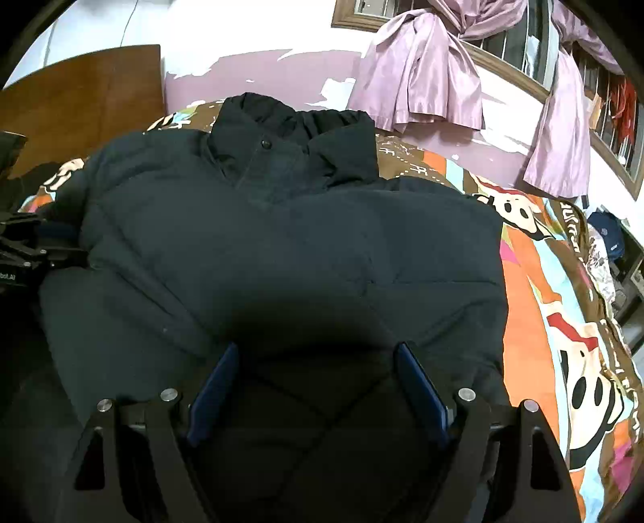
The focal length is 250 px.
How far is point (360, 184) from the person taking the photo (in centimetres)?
25.8

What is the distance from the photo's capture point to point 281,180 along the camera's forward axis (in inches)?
10.48

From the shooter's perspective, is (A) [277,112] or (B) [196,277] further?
(A) [277,112]

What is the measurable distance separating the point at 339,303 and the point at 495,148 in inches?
40.56

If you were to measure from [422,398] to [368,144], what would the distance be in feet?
0.85

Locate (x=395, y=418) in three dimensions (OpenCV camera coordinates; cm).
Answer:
(3.0, 5.4, 8.3)

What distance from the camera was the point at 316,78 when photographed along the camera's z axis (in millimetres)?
724

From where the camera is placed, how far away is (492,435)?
0.05 metres

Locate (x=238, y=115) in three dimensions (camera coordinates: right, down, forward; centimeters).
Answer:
(-10.5, -21.7, 26.0)

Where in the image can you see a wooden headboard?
(81,97)

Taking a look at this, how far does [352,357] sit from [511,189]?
931 millimetres

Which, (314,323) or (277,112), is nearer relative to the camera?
(314,323)

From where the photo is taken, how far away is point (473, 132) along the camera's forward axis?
0.68 m

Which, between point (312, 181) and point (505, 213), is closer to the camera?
point (312, 181)

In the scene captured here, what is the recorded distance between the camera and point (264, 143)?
0.912 feet

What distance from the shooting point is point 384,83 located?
0.62 metres

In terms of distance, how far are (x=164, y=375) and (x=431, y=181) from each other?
28.3 centimetres

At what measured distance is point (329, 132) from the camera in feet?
0.82
